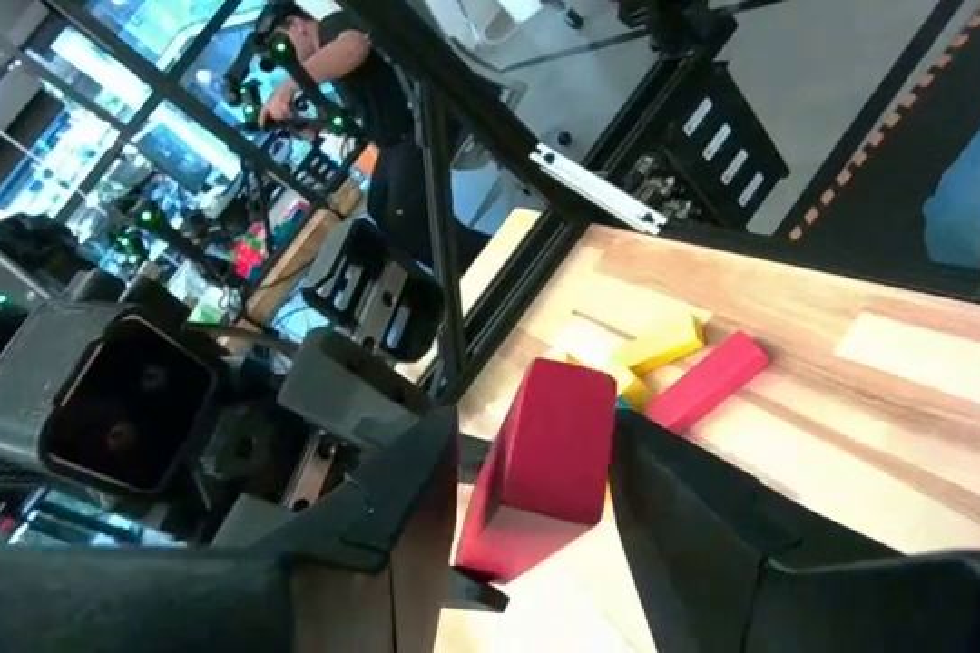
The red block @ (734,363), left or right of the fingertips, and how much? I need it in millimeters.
right by 159 millimeters
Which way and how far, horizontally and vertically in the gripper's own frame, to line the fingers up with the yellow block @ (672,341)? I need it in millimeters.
right by 133 millimeters, down by 105 millimeters
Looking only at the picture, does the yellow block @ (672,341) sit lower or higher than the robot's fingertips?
higher
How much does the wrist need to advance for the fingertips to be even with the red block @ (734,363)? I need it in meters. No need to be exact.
0.27 meters
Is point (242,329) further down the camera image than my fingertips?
no
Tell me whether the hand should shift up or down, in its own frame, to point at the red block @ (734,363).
down
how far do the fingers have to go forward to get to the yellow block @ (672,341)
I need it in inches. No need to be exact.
13 inches
